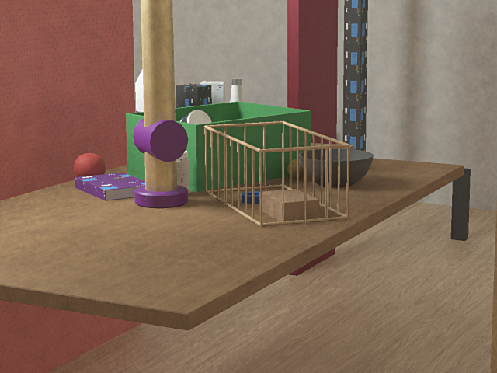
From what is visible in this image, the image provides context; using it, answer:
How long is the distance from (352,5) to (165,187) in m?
2.645

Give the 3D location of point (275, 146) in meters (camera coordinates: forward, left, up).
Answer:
(3.002, -0.071, 0.106)

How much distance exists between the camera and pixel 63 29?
331.6 centimetres

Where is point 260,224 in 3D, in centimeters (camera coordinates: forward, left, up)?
(246.3, -2.6, -8.4)

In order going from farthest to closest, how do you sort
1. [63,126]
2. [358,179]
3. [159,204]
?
[63,126], [358,179], [159,204]

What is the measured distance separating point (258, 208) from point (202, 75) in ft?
12.340

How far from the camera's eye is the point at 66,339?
3.461 m

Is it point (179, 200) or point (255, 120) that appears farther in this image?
point (255, 120)

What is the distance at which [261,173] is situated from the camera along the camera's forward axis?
244.0 cm

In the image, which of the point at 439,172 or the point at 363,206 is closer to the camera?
the point at 363,206

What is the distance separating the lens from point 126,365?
3.442 m

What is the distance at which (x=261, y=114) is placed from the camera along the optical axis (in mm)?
3214

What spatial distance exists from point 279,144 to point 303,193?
439 mm

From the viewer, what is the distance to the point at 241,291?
202.3 centimetres

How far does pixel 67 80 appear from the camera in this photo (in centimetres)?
335.7

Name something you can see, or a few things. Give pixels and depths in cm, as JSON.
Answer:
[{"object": "bowl", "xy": [355, 165], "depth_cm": 283.9}, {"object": "box", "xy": [290, 205], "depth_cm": 250.4}]

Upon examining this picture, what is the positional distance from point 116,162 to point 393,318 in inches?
43.11

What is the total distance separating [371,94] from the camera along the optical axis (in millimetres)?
5800
